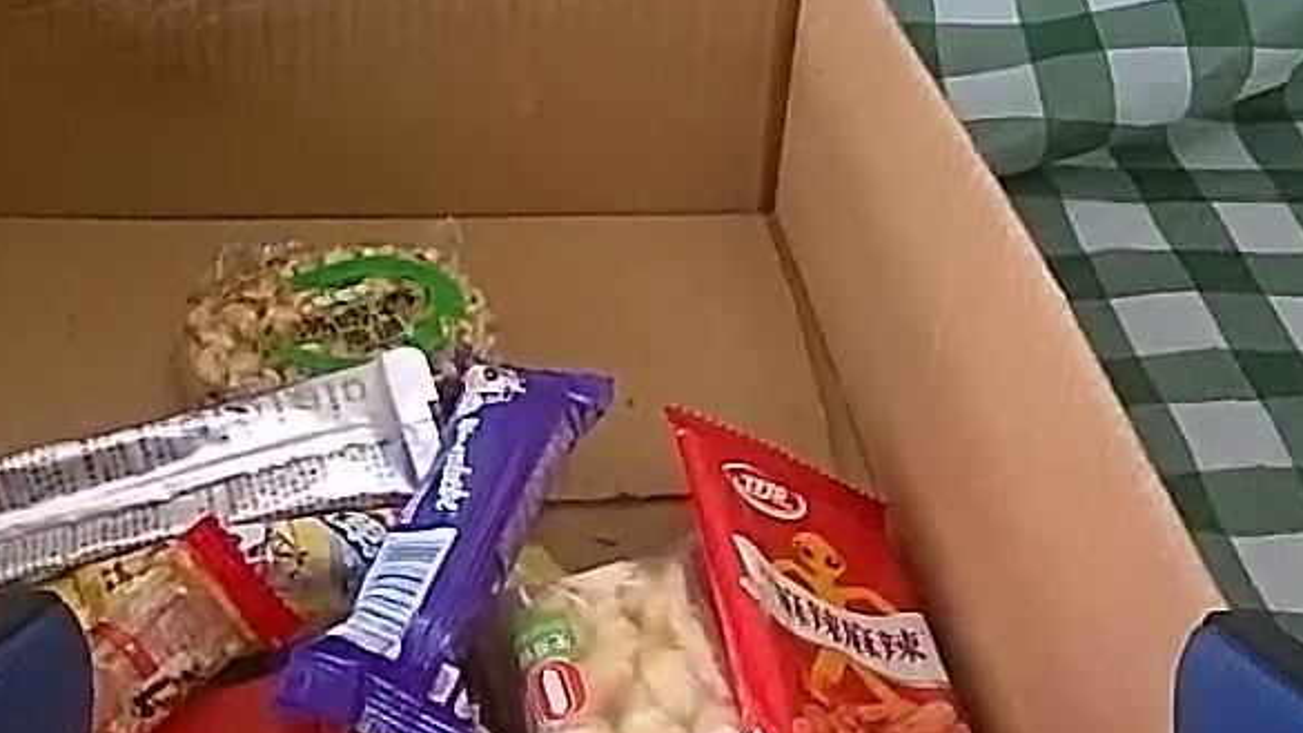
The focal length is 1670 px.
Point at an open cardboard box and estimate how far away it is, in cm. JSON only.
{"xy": [965, 246], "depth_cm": 34.7}
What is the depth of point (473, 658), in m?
0.33
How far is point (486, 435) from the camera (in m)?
0.36
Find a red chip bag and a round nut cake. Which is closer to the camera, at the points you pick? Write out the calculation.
Red chip bag: pixel (843, 658), depth ~ 32.6 cm
Round nut cake: pixel (341, 301), depth ~ 42.6 cm
Compare the depths: 32.6 < 42.6
Answer: red chip bag
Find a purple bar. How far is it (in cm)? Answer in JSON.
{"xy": [464, 546], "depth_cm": 32.8}
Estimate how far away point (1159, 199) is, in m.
0.60
